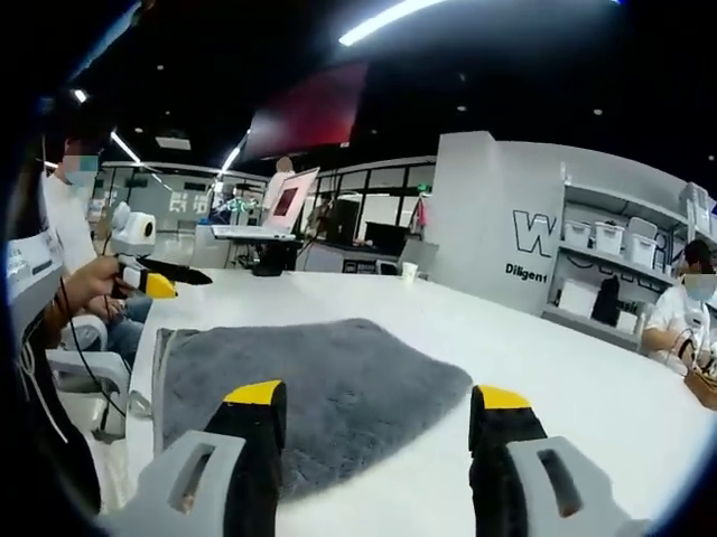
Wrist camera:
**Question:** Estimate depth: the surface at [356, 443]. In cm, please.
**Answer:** 15.3 cm.

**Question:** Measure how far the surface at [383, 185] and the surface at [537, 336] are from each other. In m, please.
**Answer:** About 4.251 m.

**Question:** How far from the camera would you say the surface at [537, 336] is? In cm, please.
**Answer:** Maybe 56.4 cm.

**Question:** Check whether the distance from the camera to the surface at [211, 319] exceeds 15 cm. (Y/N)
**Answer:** Y

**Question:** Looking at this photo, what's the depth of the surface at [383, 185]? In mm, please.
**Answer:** Close to 4317 mm.

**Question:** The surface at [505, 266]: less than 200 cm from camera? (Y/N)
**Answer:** N

